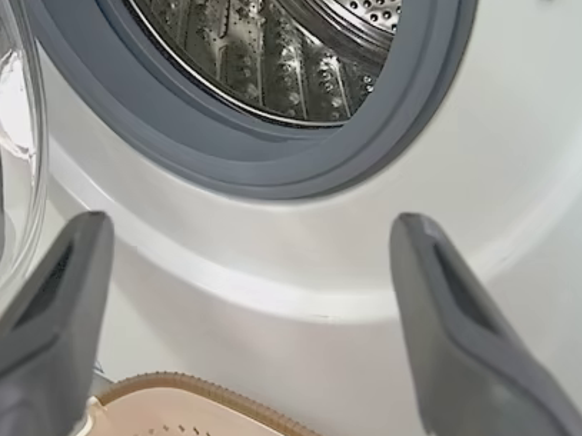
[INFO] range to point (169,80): 19.4 inches
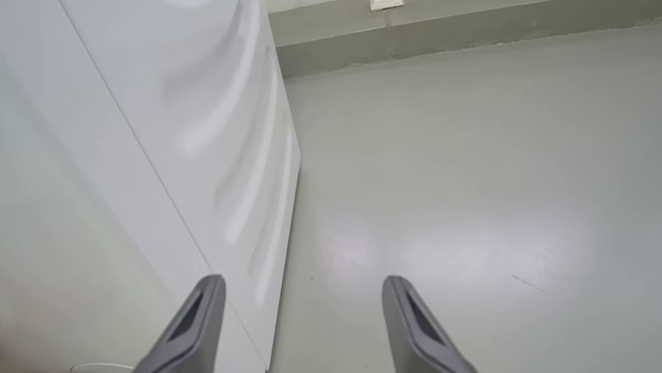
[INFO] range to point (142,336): 9.9 inches
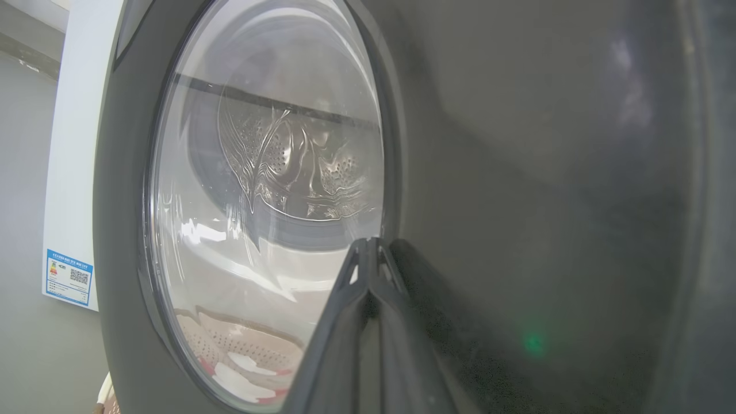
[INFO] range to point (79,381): 16.6 inches
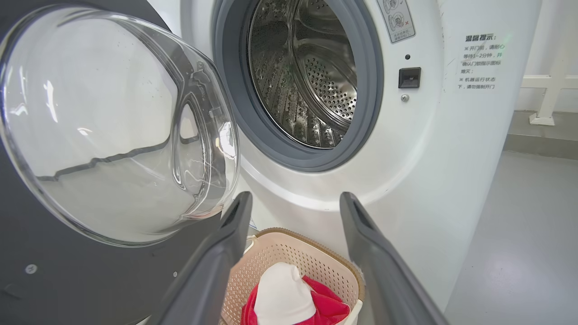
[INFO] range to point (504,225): 21.8 inches
